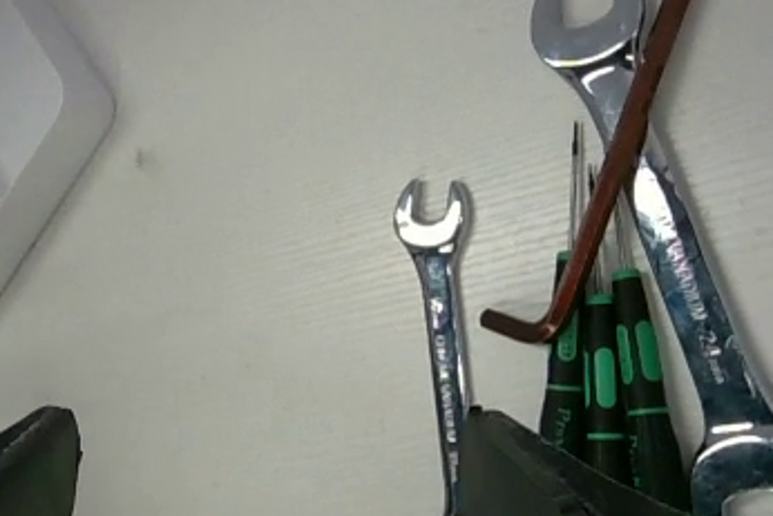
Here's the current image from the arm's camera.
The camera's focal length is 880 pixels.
What's the lateral misalignment of the small silver wrench near (445, 358) relative to the jaws? Reply in plain English.
It's 0.071 m right.

Check whether the large silver wrench near (669, 251) lies right of the TCP. Write 1 for yes and 0 for no.
1

Should the TCP slide left or right to align with the hex key near (628, 132)? Reply in plain English.
Pretty sure it's right.

